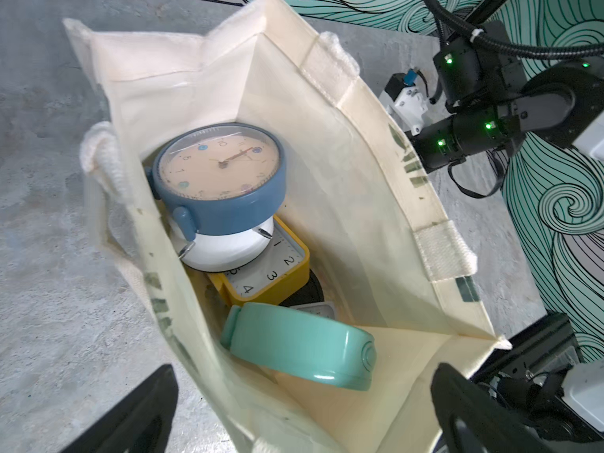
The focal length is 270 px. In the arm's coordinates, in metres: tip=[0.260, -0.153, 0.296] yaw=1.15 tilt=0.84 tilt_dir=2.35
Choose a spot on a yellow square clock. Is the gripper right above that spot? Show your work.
Yellow square clock: pixel (276, 273)
Going straight down, the gripper lands at: (241, 335)
Error right in the image ≈ 0.043 m
Error up in the image ≈ 0.055 m
Image right, in the arm's axes = (cos(yaw), sin(yaw)) = (cos(1.15), sin(1.15)) = (0.408, 0.913)
Image up, in the arm's axes = (-sin(yaw), cos(yaw)) = (-0.913, 0.408)
Move = error right * image right + error up * image up = 0.043 * (0.408, 0.913) + 0.055 * (-0.913, 0.408) = (-0.033, 0.062) m
Target = tip + move = (0.260, -0.153) + (-0.033, 0.062) = (0.227, -0.091) m
Length of the move = sqrt((-0.033)^2 + 0.062^2) = 0.070 m
Lined up (within 0.02 m)? 0.070 >= 0.02, so no
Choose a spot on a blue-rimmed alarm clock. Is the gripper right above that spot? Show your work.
Blue-rimmed alarm clock: pixel (216, 176)
Going straight down, the gripper lands at: (241, 335)
Error right in the image ≈ -0.032 m
Error up in the image ≈ 0.127 m
Image right, in the arm's axes = (cos(yaw), sin(yaw)) = (cos(1.15), sin(1.15)) = (0.408, 0.913)
Image up, in the arm's axes = (-sin(yaw), cos(yaw)) = (-0.913, 0.408)
Move = error right * image right + error up * image up = -0.032 * (0.408, 0.913) + 0.127 * (-0.913, 0.408) = (-0.129, 0.023) m
Target = tip + move = (0.260, -0.153) + (-0.129, 0.023) = (0.131, -0.130) m
Length of the move = sqrt((-0.129)^2 + 0.023^2) = 0.131 m
Lined up (within 0.02 m)? 0.131 >= 0.02, so no
